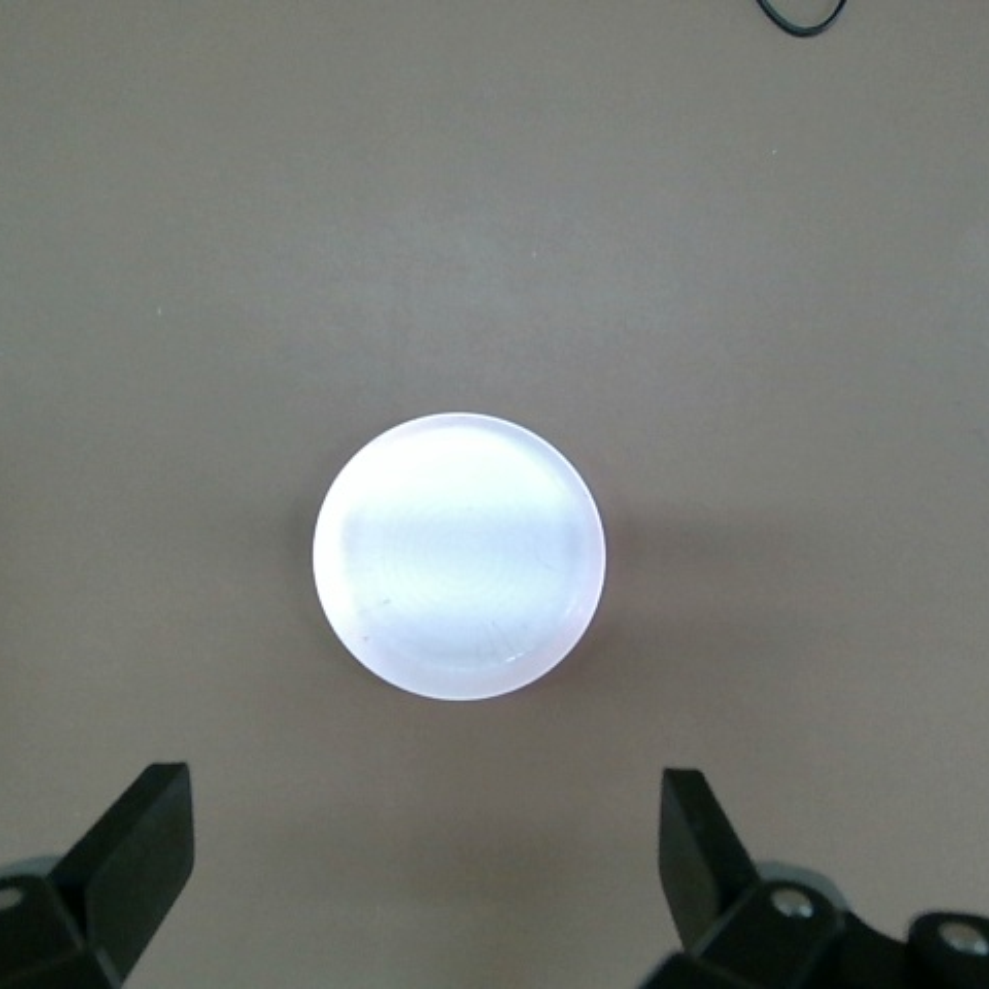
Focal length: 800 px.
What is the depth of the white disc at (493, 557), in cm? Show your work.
True span ≈ 18.5 cm
Endpoints: (314, 557), (604, 557)
Span in pixels = 604 - 314 = 290 px
Depth = focal length * true span / span in pixels = 800 * 18.5 / 290 = 51.0 cm
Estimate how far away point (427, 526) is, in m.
0.517
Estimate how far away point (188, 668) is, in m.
0.536
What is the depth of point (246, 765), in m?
0.544
